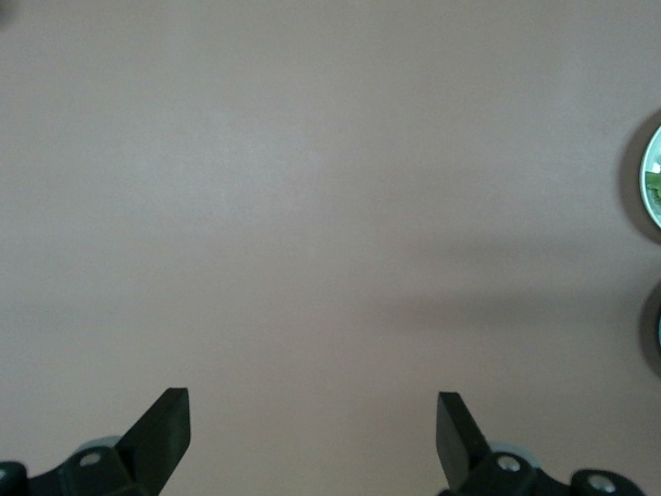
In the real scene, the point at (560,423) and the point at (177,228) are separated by 60.3 cm, point to point.
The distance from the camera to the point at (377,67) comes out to 55.2 cm.
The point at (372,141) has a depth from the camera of 56.2 cm.
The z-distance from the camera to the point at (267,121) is 56.8 cm.
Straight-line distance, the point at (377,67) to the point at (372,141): 9.6 cm.
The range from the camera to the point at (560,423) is 58.0 cm.
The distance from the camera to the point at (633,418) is 57.3 cm.
